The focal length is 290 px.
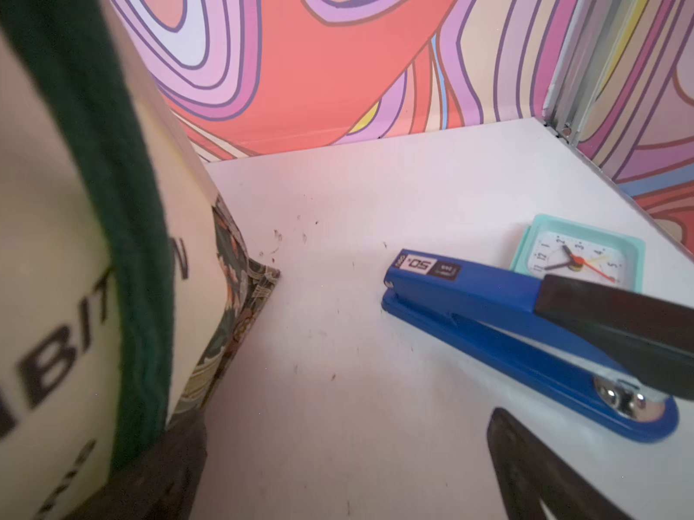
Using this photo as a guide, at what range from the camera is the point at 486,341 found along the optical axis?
16.9cm

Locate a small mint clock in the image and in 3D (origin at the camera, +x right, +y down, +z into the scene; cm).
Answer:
(577, 251), at (15.7, -0.5, 19.7)

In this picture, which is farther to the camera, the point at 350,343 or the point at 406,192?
the point at 406,192

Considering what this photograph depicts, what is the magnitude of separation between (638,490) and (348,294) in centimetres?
17.5

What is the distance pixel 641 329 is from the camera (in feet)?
0.384

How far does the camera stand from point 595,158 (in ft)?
1.045

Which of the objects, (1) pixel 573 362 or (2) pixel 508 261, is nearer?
(1) pixel 573 362

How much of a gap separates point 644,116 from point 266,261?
1.191 ft

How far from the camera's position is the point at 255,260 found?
25.7cm

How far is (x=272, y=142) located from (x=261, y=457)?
14.65 inches

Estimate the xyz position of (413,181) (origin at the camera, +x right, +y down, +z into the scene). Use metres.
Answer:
(0.071, -0.078, 0.309)

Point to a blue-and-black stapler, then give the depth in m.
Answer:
(532, 323), 0.139 m

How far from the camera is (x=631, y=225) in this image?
237 millimetres

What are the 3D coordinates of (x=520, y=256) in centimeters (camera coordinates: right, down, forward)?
(11.9, -0.2, 19.9)

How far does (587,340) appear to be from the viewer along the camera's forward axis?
0.423 ft

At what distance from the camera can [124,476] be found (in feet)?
0.226

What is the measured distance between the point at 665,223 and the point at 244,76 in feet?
1.513

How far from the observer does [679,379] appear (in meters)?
0.113

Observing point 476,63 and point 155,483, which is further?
point 476,63
